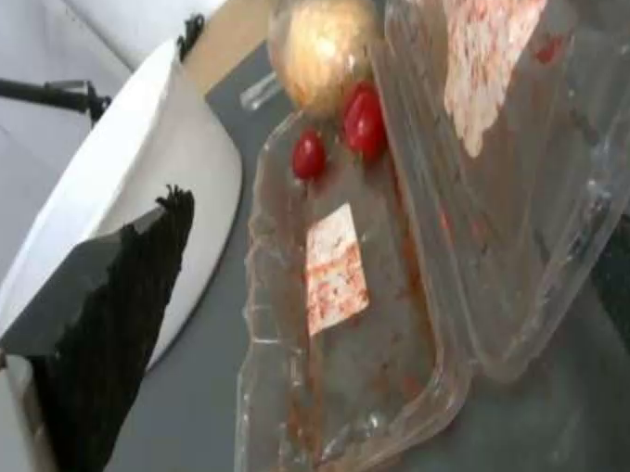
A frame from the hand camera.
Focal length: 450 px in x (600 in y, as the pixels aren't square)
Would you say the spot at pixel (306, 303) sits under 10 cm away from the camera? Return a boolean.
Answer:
False
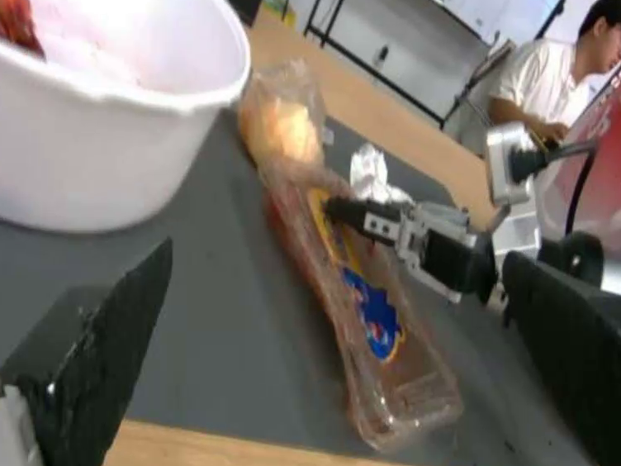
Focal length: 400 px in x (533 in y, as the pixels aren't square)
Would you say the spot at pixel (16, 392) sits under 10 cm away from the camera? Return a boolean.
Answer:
True
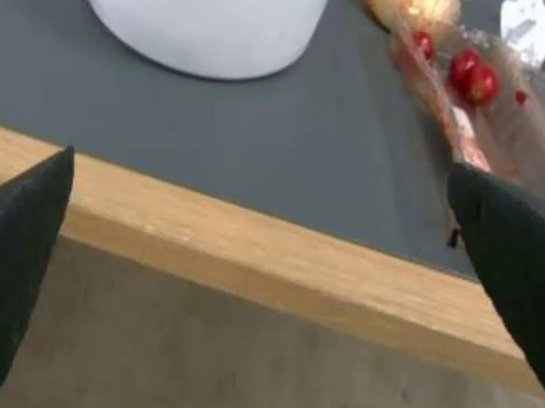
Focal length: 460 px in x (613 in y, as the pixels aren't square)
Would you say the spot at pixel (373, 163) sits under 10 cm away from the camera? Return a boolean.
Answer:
False
